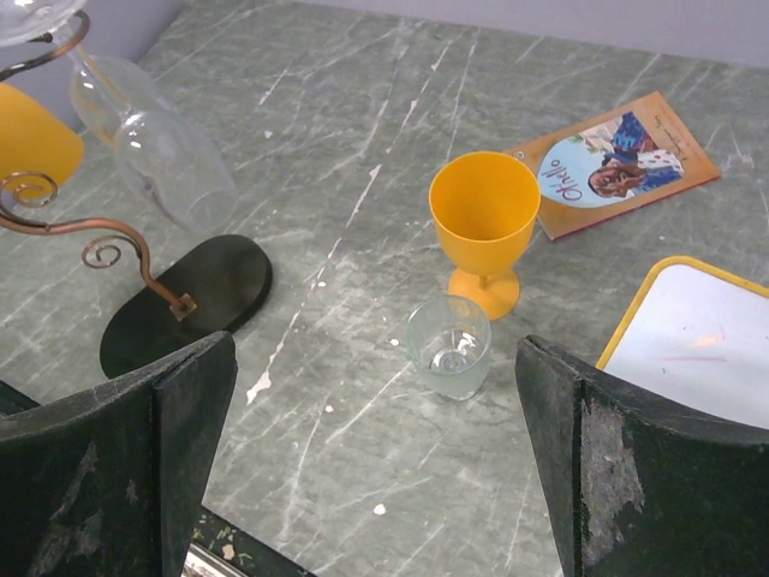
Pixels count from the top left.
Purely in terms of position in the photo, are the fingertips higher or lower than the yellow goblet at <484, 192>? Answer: Lower.
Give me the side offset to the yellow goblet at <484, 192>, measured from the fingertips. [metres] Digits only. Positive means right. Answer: +0.080
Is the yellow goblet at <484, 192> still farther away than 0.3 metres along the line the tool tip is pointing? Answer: No.
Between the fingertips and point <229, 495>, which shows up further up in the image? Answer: The fingertips.
